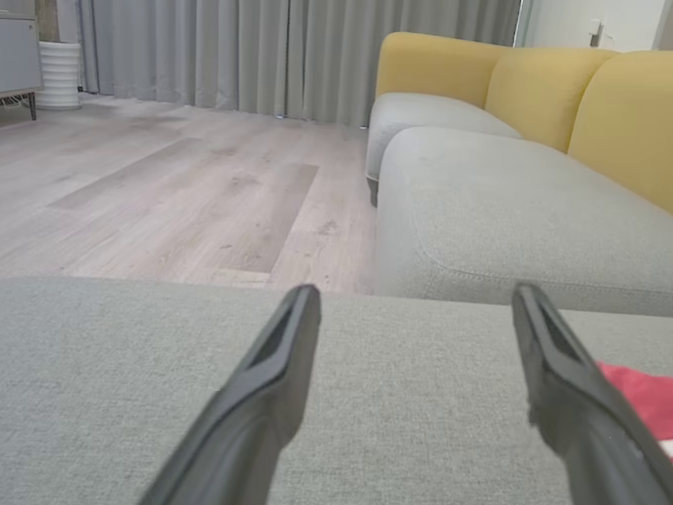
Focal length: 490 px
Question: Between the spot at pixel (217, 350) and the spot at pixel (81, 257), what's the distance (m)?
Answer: 1.11

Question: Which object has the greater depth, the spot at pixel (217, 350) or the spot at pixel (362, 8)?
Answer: spot at pixel (362, 8)

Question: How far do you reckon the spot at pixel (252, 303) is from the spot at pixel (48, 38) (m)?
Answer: 3.20

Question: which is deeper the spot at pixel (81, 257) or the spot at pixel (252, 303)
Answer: spot at pixel (81, 257)

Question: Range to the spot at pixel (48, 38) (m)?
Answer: 2.93

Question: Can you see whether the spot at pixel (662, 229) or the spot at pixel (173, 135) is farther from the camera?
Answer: spot at pixel (173, 135)

